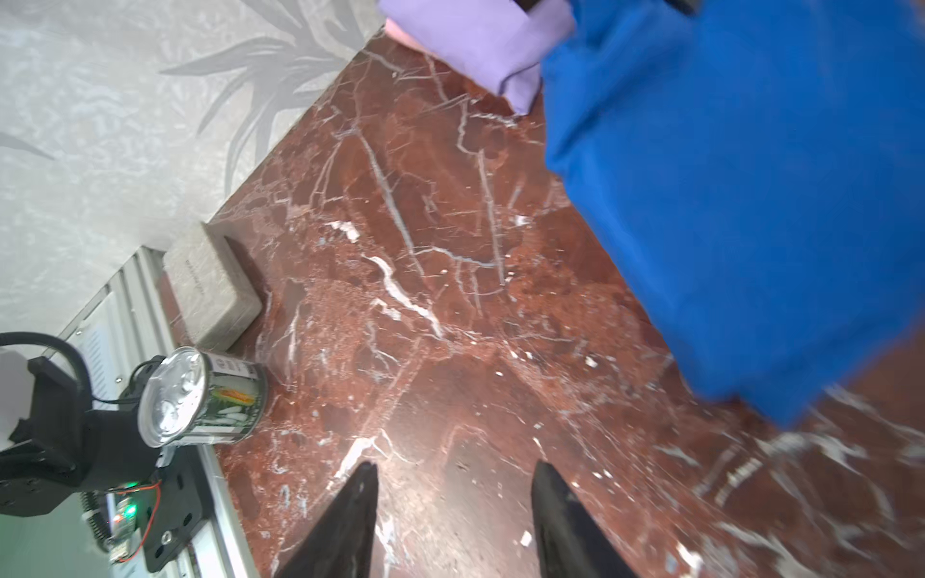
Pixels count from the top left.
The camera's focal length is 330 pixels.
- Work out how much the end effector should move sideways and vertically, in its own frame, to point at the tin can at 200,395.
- left 0.201 metres, then down 0.102 metres
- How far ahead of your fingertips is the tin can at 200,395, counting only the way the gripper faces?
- about 0.139 metres
